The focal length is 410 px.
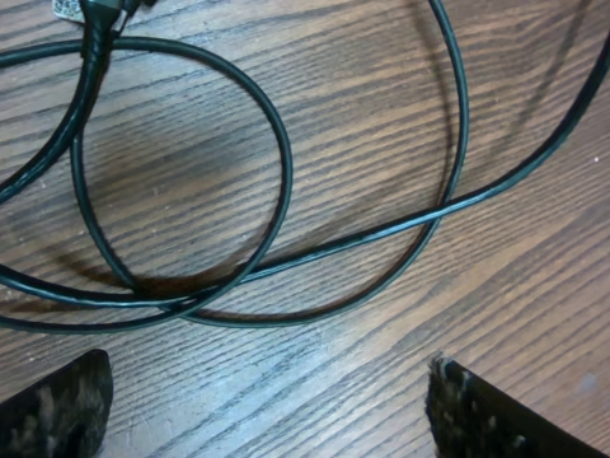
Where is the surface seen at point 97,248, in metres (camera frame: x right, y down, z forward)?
(-0.071, 0.007, 0.136)

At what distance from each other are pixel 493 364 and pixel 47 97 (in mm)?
217

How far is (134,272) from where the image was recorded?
14.2 centimetres

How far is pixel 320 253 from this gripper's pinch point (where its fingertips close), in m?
0.068

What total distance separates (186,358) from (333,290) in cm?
6.3

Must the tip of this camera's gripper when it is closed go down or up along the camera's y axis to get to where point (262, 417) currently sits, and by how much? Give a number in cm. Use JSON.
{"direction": "down", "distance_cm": 4.5}

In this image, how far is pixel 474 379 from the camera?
0.081m

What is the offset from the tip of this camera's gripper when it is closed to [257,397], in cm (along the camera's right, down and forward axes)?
(-1.2, 3.5, 7.2)

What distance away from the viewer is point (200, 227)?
0.146m

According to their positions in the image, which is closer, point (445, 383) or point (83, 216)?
point (445, 383)

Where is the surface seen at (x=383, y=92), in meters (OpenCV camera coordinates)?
(0.029, -0.052, 0.158)

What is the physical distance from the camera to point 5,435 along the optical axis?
2.26 inches

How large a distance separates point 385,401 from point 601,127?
15.8 centimetres

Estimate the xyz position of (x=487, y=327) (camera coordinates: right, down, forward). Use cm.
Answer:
(8.5, 4.6, 19.8)

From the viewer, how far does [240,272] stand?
0.148 meters

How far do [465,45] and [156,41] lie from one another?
11.7cm

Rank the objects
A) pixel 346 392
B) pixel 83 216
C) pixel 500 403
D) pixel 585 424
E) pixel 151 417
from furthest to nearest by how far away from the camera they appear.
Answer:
1. pixel 585 424
2. pixel 346 392
3. pixel 151 417
4. pixel 83 216
5. pixel 500 403

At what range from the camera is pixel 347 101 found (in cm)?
15.5

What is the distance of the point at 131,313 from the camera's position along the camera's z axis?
5.68 inches

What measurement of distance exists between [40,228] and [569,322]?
0.240m

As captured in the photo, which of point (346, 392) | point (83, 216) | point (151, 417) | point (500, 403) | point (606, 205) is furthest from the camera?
point (606, 205)

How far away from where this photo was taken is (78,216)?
13.3 cm

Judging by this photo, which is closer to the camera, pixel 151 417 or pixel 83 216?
pixel 83 216

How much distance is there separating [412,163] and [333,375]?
0.309ft

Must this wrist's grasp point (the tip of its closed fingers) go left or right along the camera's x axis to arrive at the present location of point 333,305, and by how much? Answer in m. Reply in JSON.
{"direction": "right", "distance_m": 0.019}

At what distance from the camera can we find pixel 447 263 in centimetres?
18.4

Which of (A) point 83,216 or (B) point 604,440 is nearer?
(A) point 83,216
